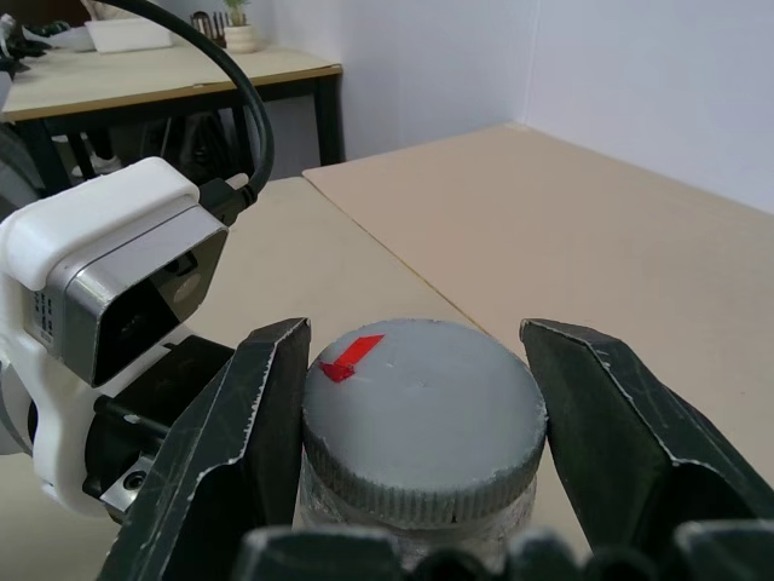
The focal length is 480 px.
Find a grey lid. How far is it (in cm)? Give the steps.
Position in the image: (428, 438)
Edges: (304, 423), (544, 423)
Size in the image = 544 - 304 = 240 px
Actual size ≈ 4.2 cm
Distance from the camera = focal length * actual size / size in the image = 480 * 4.2 / 240 = 8.4 cm
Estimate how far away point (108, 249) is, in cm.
10.3
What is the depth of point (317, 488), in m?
0.084
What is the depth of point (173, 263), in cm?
11.3
